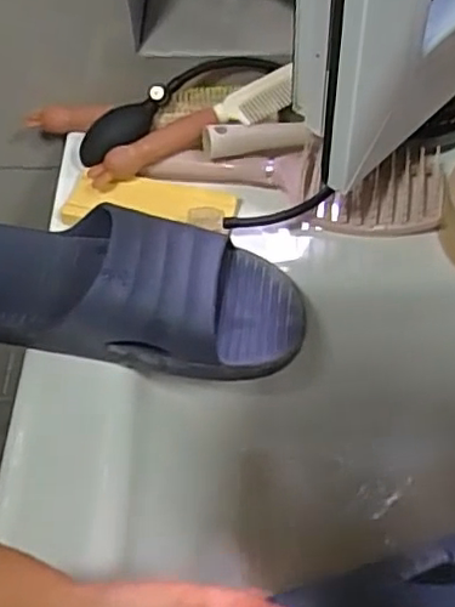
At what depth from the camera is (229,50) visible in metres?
0.59

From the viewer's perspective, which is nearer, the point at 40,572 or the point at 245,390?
the point at 40,572

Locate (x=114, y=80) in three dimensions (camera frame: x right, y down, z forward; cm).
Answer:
(-9.9, -19.7, 61.5)

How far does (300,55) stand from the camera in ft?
1.45

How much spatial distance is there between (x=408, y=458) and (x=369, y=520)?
0.06 metres

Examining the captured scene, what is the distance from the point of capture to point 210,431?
569 mm

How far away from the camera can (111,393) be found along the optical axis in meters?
0.55

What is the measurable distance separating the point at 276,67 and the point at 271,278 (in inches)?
7.46

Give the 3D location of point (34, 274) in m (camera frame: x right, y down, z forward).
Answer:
(-0.137, -0.021, 0.514)

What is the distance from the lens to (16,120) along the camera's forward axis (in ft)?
2.16

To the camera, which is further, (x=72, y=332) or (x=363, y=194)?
(x=363, y=194)

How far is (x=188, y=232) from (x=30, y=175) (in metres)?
0.28

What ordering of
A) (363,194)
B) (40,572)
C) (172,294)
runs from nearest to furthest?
(40,572) < (172,294) < (363,194)

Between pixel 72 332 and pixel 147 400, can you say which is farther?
pixel 147 400

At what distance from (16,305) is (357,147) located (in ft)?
0.84

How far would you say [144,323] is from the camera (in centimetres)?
45.6

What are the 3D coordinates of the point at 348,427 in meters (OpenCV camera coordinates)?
(0.099, 0.099, 0.580)

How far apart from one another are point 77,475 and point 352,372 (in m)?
0.23

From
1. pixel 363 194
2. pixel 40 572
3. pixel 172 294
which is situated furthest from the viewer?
pixel 363 194

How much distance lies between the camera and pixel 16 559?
34.6cm

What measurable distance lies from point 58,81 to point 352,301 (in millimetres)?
324

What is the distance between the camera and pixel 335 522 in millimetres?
571

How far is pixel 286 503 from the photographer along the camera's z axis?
57.6 cm
